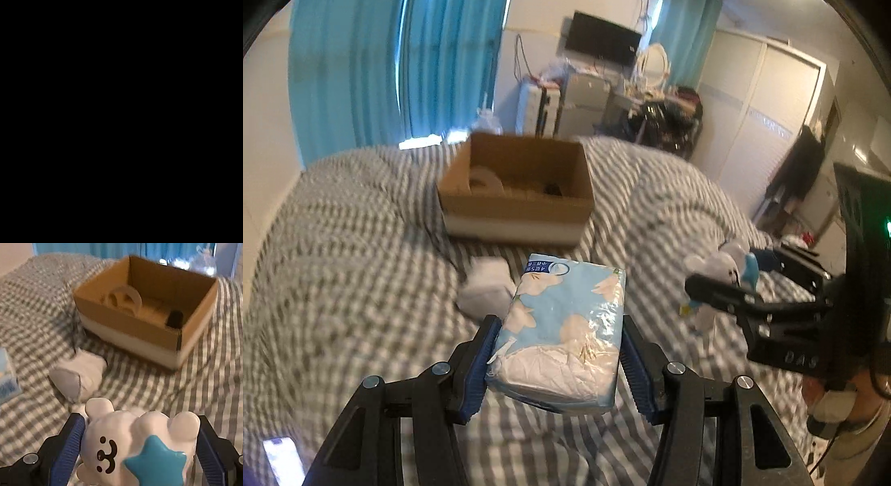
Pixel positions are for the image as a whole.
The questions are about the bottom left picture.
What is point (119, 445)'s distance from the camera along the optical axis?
91 mm

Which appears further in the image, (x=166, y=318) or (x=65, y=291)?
(x=65, y=291)

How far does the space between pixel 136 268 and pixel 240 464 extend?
47.4cm

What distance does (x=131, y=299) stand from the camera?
0.49m

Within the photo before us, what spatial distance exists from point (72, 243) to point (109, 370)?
1.26m

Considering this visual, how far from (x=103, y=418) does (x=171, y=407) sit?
0.23m

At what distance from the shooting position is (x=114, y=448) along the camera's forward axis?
91mm

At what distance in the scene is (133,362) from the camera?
0.39 m

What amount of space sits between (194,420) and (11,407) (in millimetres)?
269

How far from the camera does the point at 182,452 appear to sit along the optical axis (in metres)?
0.08

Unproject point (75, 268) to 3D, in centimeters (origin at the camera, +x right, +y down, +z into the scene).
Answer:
(-16.2, -32.9, 66.1)

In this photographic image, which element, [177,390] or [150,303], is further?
[150,303]

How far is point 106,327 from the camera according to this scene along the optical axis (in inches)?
14.60

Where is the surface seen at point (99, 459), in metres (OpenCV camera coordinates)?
(-0.011, 0.045, 0.093)

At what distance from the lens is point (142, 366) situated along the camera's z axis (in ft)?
1.26

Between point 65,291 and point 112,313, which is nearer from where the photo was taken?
point 112,313

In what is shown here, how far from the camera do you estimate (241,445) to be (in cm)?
17.7
